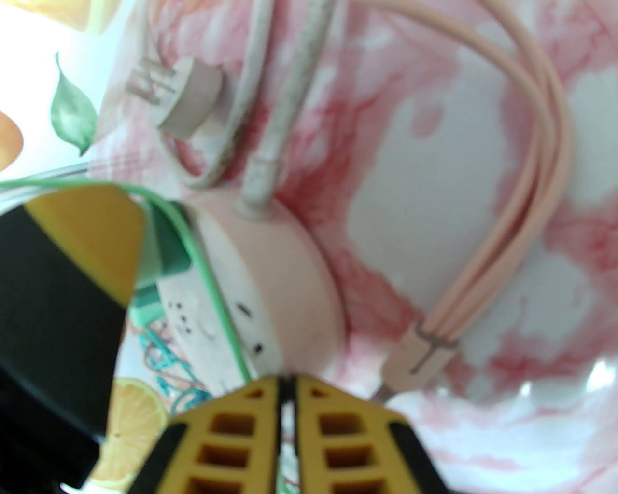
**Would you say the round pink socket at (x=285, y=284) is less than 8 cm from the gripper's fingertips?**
Yes

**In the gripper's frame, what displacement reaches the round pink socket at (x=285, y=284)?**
0.3 cm left / 3.0 cm up / 1.8 cm forward

